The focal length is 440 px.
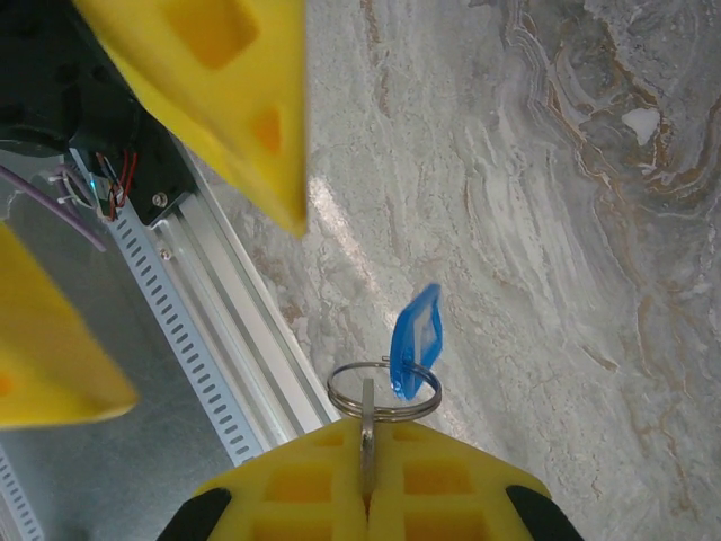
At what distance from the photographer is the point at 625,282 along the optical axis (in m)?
0.275

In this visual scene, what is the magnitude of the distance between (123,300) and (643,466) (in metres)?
0.473

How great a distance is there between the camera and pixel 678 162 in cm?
25.8

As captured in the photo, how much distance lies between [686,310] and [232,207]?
1.124 ft

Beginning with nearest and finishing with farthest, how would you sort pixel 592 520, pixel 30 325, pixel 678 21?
pixel 30 325
pixel 678 21
pixel 592 520

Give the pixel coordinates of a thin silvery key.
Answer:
(366,404)

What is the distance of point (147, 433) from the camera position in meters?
0.459

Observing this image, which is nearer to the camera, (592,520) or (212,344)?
(592,520)

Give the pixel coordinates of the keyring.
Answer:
[383,389]

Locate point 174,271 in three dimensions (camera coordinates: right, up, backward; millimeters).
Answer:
(-179, 0, -419)

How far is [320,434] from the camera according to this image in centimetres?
8.1

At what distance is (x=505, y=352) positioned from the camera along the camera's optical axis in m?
0.308

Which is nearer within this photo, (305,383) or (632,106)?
(632,106)

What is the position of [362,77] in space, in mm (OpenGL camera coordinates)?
(0, 145, -327)

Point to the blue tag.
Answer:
(416, 339)

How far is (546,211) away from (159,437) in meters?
0.426

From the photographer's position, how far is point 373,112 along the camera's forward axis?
0.327 metres

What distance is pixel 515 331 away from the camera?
11.98 inches

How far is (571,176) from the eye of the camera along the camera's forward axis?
281 mm

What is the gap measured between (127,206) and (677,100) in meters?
0.457

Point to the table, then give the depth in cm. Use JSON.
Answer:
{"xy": [541, 225], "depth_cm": 29.1}
